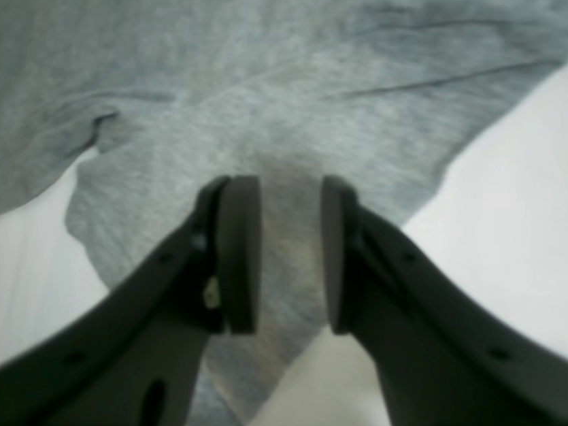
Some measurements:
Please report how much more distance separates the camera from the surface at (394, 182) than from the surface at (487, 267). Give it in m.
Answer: 0.021
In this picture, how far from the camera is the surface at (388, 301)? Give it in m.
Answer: 0.076
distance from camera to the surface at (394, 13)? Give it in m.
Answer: 0.168
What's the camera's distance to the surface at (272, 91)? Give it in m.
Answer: 0.194
